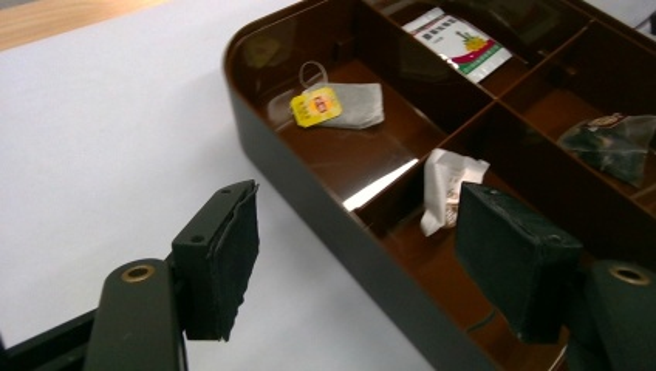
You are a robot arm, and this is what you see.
Question: Give the pixel coordinates of the yellow tag.
Answer: x=316, y=107

Question: What is the distance between the camera and the printed sachet seen at x=461, y=42? Round it.
Answer: ~29 cm.

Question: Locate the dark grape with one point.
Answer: Dark grape not visible.

Question: At which pixel can you see a crumpled white packet, and how far away, in cm?
Answer: x=449, y=186, 18 cm

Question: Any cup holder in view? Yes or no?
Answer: No.

